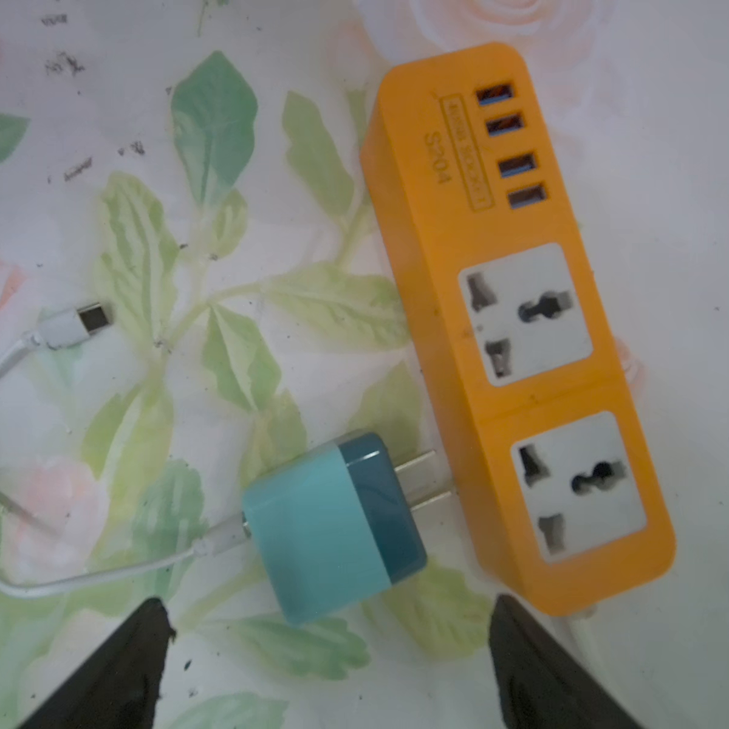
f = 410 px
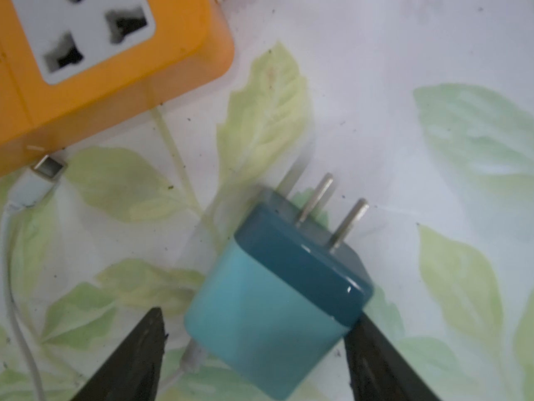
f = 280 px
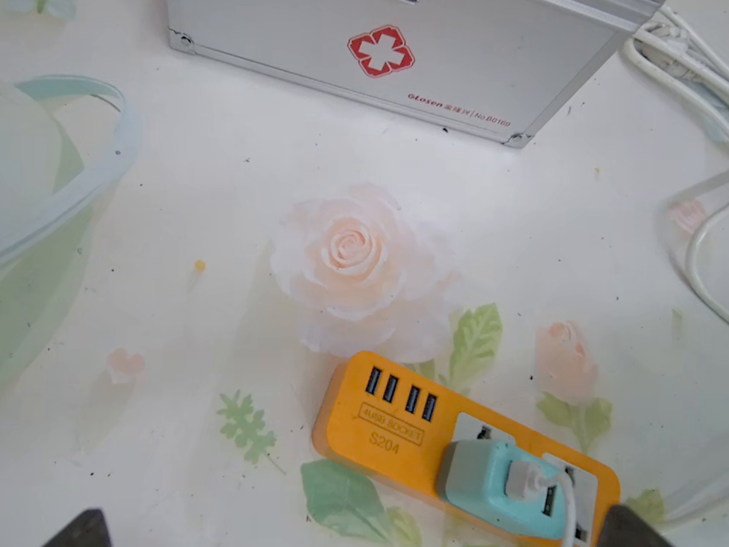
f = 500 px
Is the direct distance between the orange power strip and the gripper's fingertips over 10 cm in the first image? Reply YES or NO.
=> NO.
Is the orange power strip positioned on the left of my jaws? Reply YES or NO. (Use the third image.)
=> NO.
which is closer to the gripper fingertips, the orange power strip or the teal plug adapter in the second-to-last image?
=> The teal plug adapter.
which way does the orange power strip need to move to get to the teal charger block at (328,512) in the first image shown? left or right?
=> Left.
